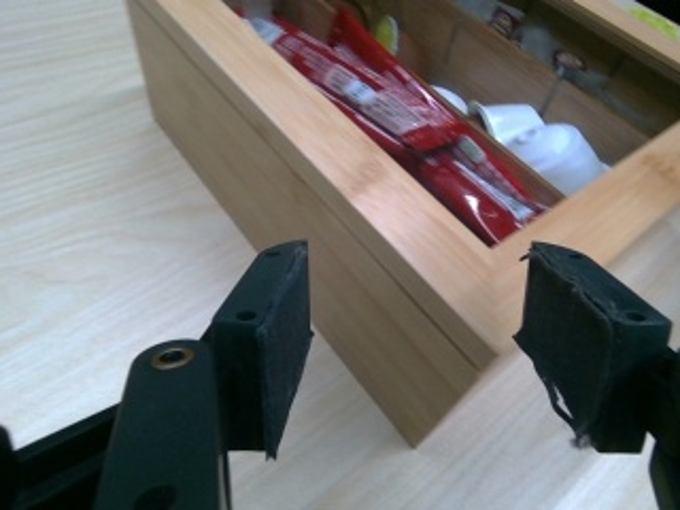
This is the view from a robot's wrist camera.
**Question:** Estimate the distance from the camera to the spot at (296, 234).
**Answer:** about 178 millimetres

**Question:** Please determine how far apart the spot at (41, 364) and the spot at (185, 73) are.
**Answer:** about 130 millimetres

**Question:** How far away does the spot at (279, 355) sit from the point where this was shot?
**Answer:** about 80 millimetres

**Question:** depth of the spot at (185, 73)
**Answer:** about 202 millimetres

